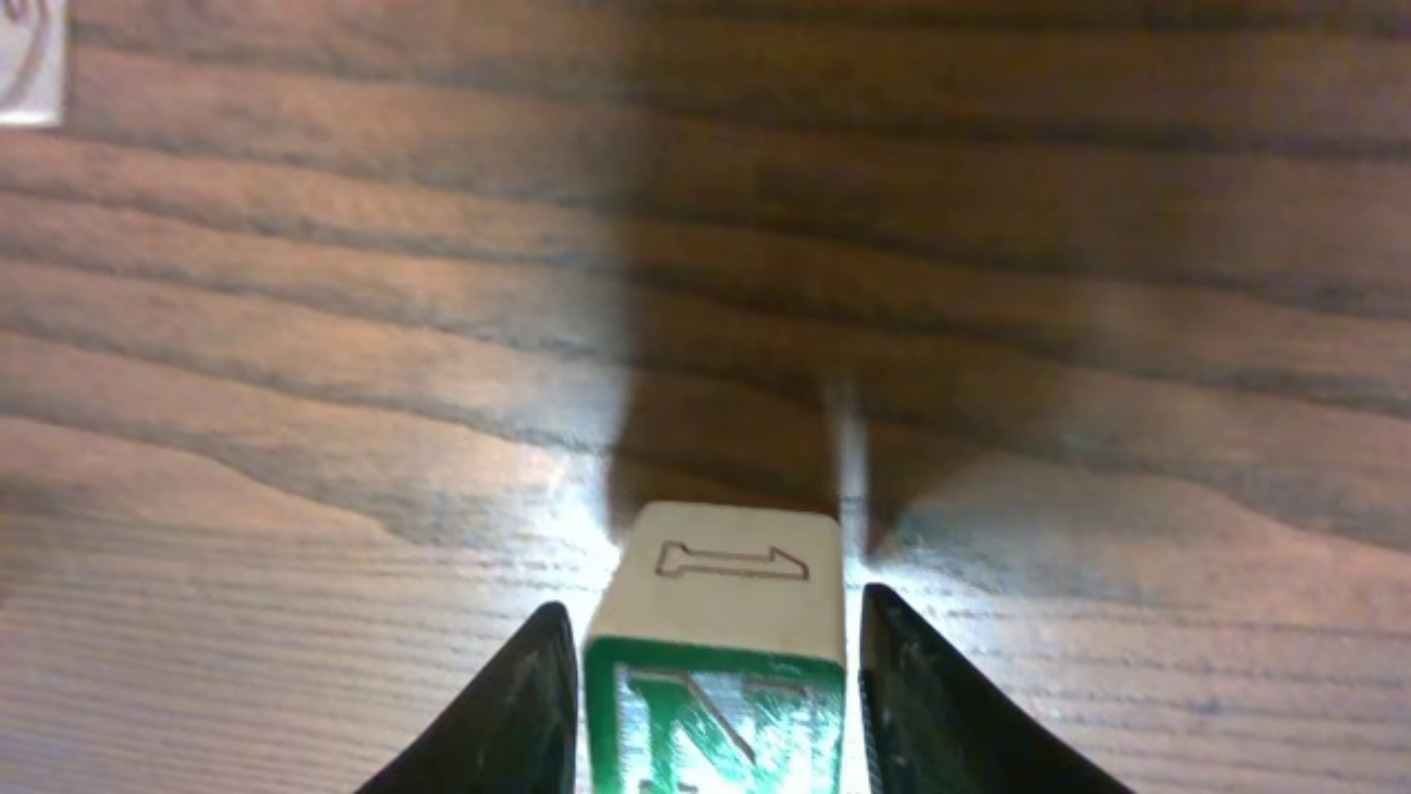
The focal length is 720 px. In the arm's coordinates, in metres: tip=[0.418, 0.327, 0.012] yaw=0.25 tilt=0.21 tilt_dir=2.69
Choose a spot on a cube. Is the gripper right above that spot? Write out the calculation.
Cube: pixel (717, 651)
Going straight down, the gripper lands at: (696, 656)
Gap right in the picture ≈ 0.005 m
Gap up in the picture ≈ 0.011 m
Picture right, in the arm's axes = (cos(yaw), sin(yaw)) = (cos(0.25), sin(0.25)) = (0.969, 0.247)
Picture up, in the arm's axes = (-sin(yaw), cos(yaw)) = (-0.247, 0.969)
Move = gap right · picture right + gap up · picture up = 0.005 · (0.969, 0.247) + 0.011 · (-0.247, 0.969) = (0.002, 0.012) m
Target = tip + move = (0.418, 0.327) + (0.002, 0.012) = (0.420, 0.339) m
Length of the move = √(0.002² + 0.012²) = 0.012 m
Lined up (within 0.02 m)? 0.012 < 0.02, so yes
